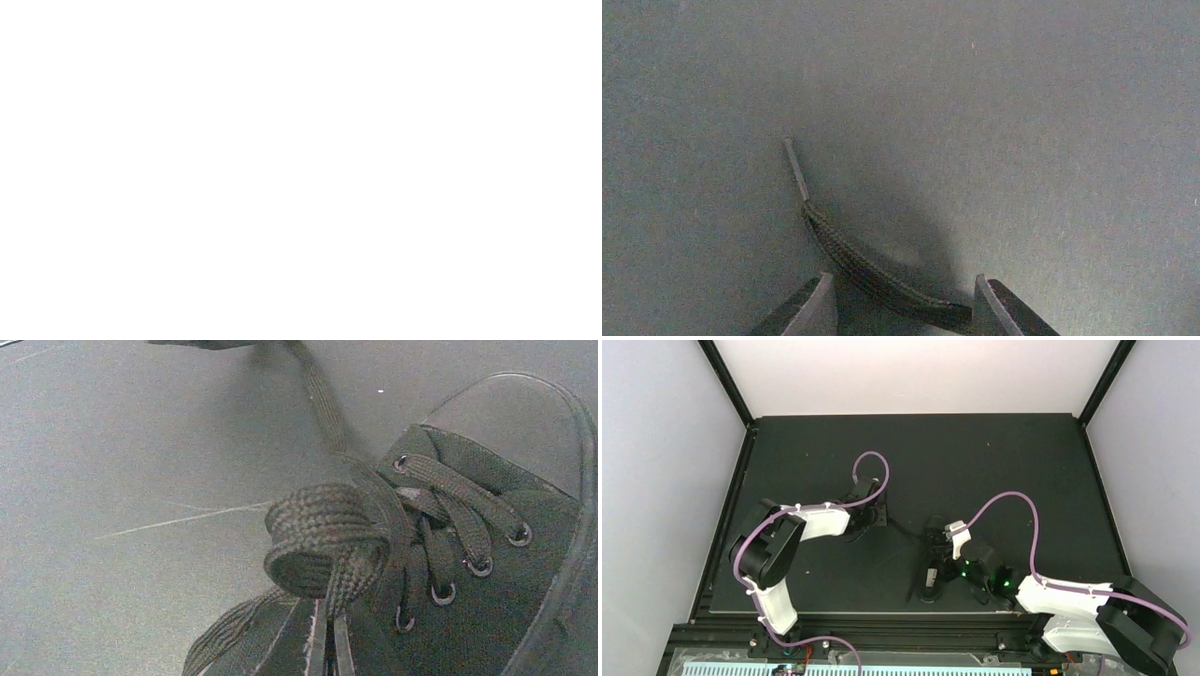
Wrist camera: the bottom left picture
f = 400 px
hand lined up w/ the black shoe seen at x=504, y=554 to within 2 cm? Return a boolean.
false
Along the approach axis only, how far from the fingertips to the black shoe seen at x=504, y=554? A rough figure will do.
3 cm forward.
